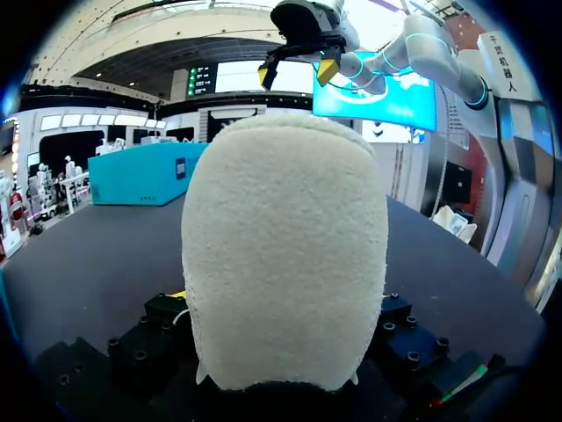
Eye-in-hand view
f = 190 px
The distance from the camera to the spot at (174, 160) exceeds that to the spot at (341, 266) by 34.3 cm.
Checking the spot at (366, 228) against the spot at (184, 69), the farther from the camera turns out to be the spot at (184, 69).
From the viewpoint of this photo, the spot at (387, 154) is 333.7 cm away.
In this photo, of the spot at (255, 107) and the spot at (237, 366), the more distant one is the spot at (255, 107).
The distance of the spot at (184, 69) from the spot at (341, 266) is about 749.0 cm.
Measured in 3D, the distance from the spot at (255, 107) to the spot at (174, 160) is 691.8 cm.
